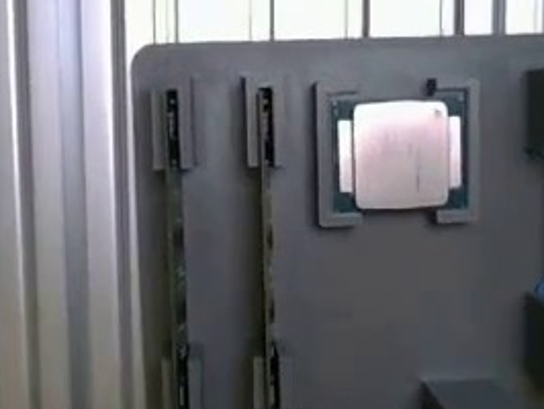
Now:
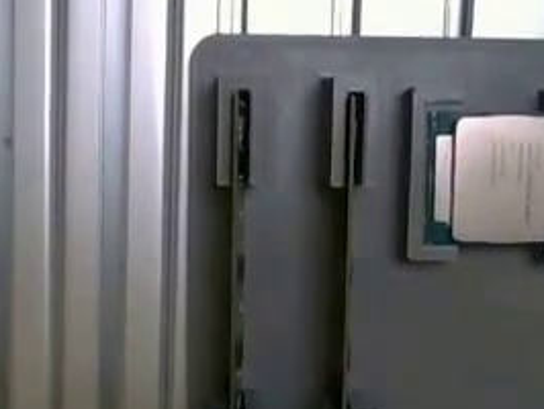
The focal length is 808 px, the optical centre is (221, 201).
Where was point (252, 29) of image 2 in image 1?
[183, 38]
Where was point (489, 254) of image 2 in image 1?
[392, 218]
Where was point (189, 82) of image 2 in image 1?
[131, 85]
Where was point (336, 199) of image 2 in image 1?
[254, 177]
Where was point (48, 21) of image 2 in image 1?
[11, 39]
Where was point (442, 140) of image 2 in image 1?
[343, 124]
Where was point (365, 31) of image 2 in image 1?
[278, 35]
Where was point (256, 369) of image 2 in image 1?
[197, 324]
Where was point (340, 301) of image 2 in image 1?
[267, 264]
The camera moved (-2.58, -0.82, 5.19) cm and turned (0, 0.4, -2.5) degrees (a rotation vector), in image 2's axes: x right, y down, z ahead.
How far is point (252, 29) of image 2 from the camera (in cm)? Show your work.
Match in image 1: (183, 38)
Lens distortion: small
Corrected for the turn = (183, 38) rotated by (0, -0.4, 2.5) degrees = (184, 36)
Shift in x = 184 - 252 = -68 px
Pixels from centre = 184 - 221 = -37 px
Depth = (focal length × move right - pixels from centre × move ahead) / shift = (808 × (-2.58) - (-37) × 5.19) / (-68) = (-2084.64 - (-192.03)) / (-68) = -1892.61 / (-68) = 27.8 cm
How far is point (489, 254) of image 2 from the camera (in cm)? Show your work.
Match in image 1: (392, 218)
Lens distortion: small
Corrected for the turn = (392, 218) rotated by (0, -0.4, 2.5) degrees = (385, 225)
Shift in x = 385 - 489 = -104 px
Pixels from centre = 385 - 221 = 164 px
Depth = (focal length × move right - pixels from centre × move ahead) / shift = (808 × (-2.58) - 164 × 5.19) / (-104) = (-2084.64 - 851.16) / (-104) = -2935.8 / (-104) = 28.2 cm
